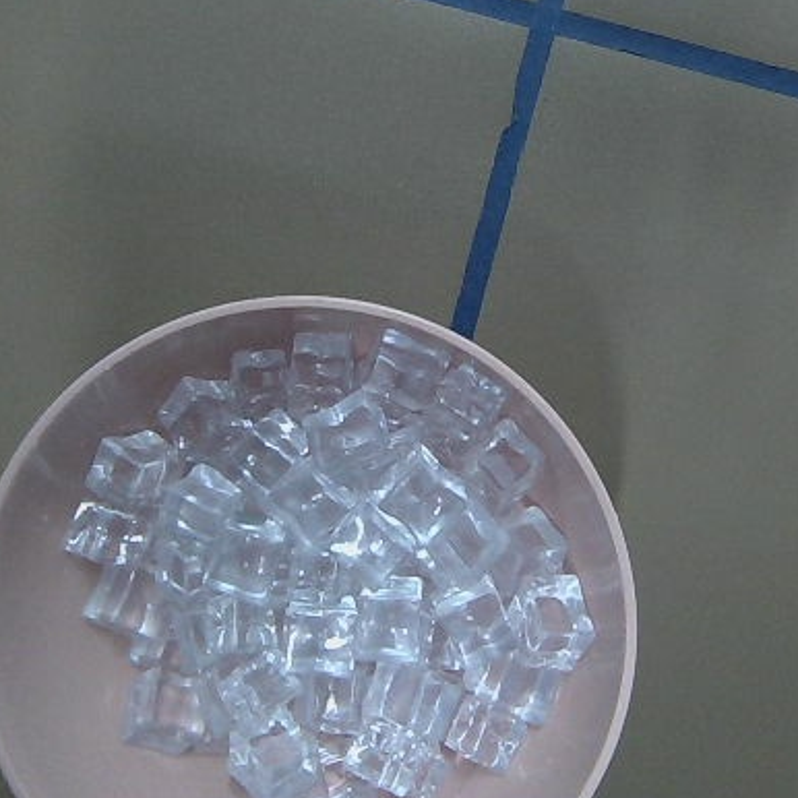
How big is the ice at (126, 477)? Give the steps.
Real size ≈ 2.8 cm
Opposite edges: (115, 506), (145, 431)
Size in pixels = √((145 − 115)² + (506 − 431)²) = 81 px
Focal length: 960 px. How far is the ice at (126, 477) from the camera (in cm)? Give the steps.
Depth = focal length × real size / size in pixels = 960 × 2.8 / 81 = 33.2 cm
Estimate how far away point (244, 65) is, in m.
0.38
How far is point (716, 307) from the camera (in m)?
0.38
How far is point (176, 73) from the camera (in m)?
0.38
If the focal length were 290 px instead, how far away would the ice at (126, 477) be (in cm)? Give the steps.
Depth = focal length × real size / size in pixels = 290 × 2.8 / 81 = 10.0 cm
